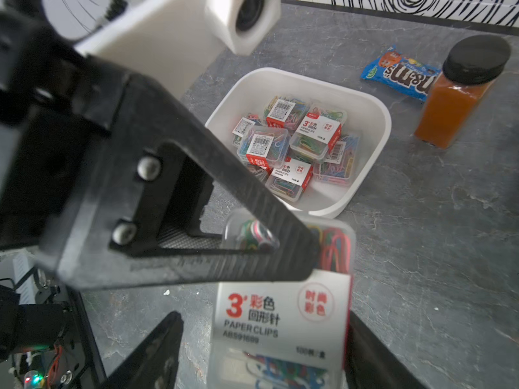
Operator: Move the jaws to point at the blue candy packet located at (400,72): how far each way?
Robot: Right: 0.195 m and up: 0.094 m
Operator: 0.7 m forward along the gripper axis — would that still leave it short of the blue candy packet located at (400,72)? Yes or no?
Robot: No
